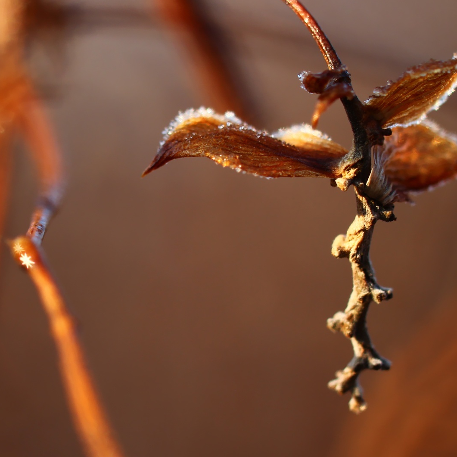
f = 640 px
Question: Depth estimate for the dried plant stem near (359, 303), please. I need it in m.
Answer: The dried plant stem near (359, 303) sits about 0.065 m away.

